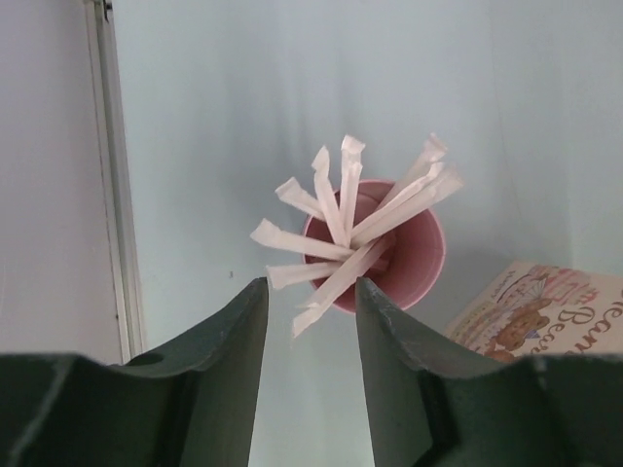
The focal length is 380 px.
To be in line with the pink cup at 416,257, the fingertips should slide 9 cm right.
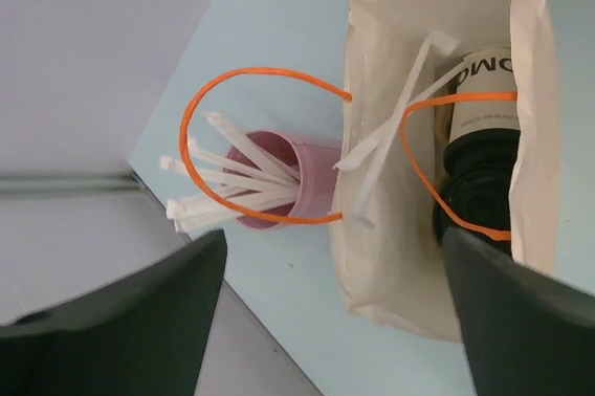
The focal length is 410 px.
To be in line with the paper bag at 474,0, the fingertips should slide 9 cm right.
